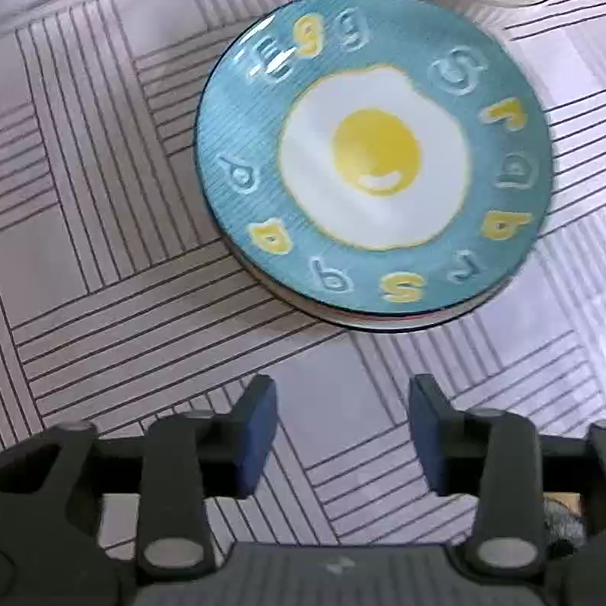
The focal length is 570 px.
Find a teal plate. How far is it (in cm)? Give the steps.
Location: (374, 159)
Opposite edges: (202, 96), (546, 210)
Apparent size = √((546 − 202)² + (210 − 96)²) = 362 px
Actual size ≈ 20.1 cm
Distance from the camera = focal length × actual size ÷ apparent size = 570 × 20.1 ÷ 362 = 31.6 cm
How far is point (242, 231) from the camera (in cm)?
29.0
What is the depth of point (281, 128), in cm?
32.8
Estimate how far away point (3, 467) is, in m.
0.075
